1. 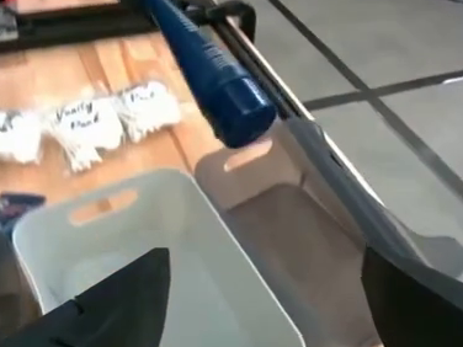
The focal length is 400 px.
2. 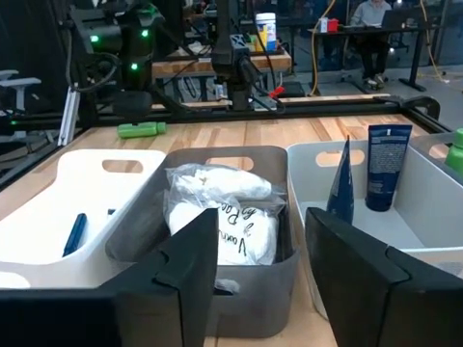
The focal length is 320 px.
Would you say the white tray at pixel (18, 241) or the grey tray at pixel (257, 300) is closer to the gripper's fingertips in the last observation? The grey tray.
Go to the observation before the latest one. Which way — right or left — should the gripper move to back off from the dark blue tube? Right.
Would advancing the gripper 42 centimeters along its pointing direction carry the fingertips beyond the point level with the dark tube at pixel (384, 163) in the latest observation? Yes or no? Yes.
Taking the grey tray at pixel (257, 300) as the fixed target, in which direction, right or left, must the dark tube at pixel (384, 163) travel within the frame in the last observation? Left.
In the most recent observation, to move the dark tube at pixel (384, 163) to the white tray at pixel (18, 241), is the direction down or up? Down.
